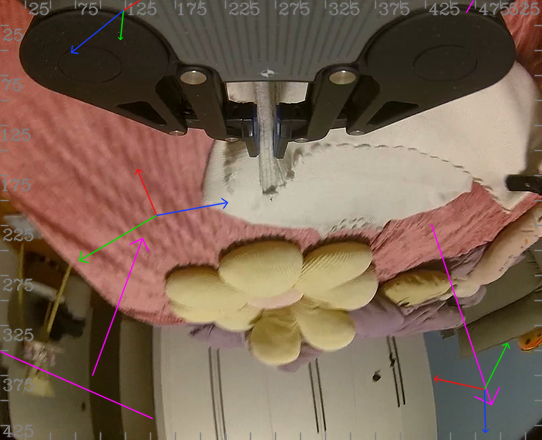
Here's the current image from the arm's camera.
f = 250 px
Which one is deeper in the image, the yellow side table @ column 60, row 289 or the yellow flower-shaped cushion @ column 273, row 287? yellow side table
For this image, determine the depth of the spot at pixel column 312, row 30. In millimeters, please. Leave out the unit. 41
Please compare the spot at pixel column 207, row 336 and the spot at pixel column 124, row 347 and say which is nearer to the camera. spot at pixel column 207, row 336
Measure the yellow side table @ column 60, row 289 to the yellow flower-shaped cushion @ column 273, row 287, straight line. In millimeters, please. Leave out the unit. 1727
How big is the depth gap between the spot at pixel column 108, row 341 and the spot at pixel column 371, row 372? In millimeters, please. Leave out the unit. 798
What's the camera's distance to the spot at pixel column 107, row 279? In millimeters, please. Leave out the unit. 493
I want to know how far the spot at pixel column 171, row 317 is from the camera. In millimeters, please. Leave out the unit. 790
